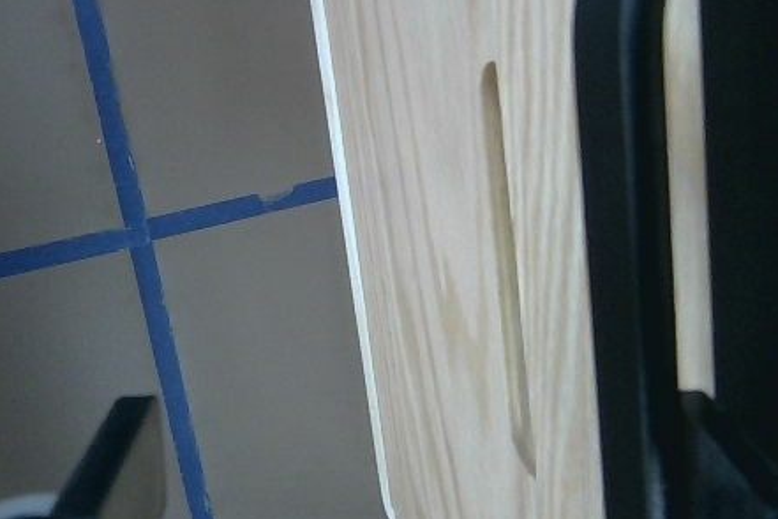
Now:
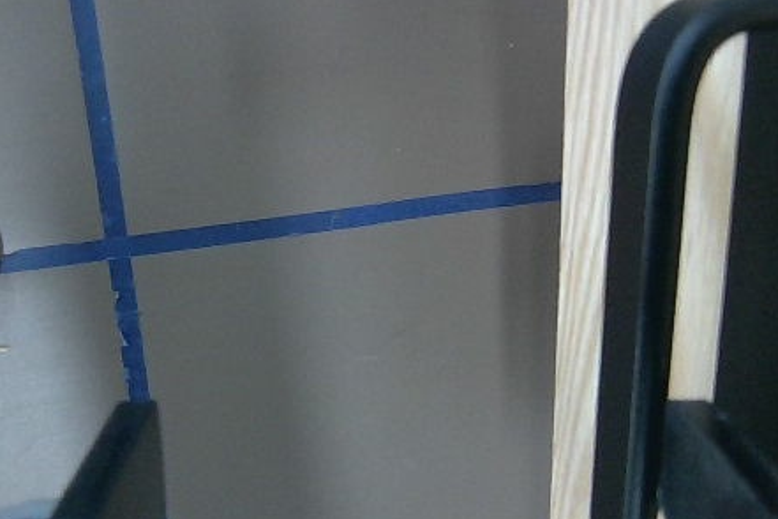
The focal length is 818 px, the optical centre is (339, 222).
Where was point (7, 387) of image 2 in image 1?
out of view
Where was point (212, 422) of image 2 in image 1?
out of view
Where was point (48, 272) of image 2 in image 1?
out of view
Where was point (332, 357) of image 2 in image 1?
out of view
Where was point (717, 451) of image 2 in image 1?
on the gripper
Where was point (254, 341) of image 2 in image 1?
out of view
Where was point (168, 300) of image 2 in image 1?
out of view
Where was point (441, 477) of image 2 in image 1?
out of view
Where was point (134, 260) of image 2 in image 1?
out of view
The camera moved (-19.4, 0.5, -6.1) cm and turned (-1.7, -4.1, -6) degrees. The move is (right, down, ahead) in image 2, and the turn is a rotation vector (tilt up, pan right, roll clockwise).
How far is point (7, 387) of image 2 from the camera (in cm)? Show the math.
In image 1: out of view, so can't triangulate
Depth ≈ 34.9 cm
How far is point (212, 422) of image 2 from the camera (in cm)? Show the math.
In image 1: out of view, so can't triangulate
Depth ≈ 37.6 cm
